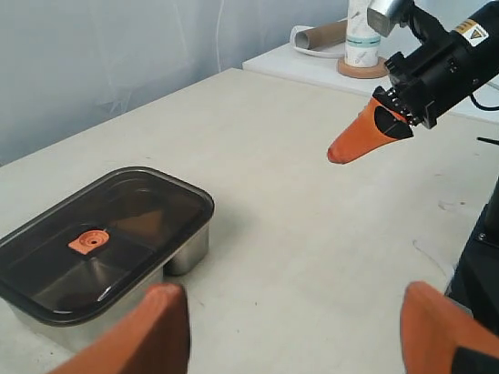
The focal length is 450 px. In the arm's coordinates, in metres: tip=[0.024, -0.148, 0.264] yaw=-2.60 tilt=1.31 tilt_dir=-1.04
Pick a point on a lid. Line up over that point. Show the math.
Lid: at (74, 259)
Where the gripper would land: below the picture
Offset right in the picture ≈ -0.214 m
Offset up in the picture ≈ 0.262 m
Picture right, in the arm's axes = (cos(yaw), sin(yaw)) = (cos(-2.60), sin(-2.60)) = (-0.857, -0.516)
Picture up, in the arm's axes = (-sin(yaw), cos(yaw)) = (0.516, -0.857)
Move = offset right × picture right + offset up × picture up = -0.214 × (-0.857, -0.516) + 0.262 × (0.516, -0.857) = (0.319, -0.114) m
New position = tip + move = (0.024, -0.148) + (0.319, -0.114) = (0.343, -0.262) m
Length of the move = √(0.319² + (-0.114)²) = 0.339 m
Lined up before the move (within 0.02 m)? 0.339 ≥ 0.02, so no
